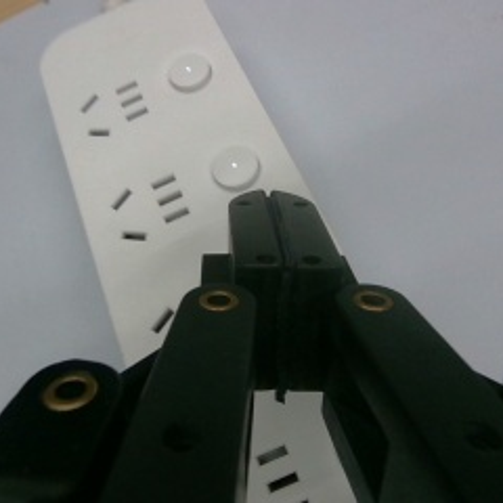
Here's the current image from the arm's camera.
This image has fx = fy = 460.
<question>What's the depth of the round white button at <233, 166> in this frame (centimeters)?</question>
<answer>14.5 cm.</answer>
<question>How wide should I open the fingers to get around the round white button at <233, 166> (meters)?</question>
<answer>0.014 m.</answer>
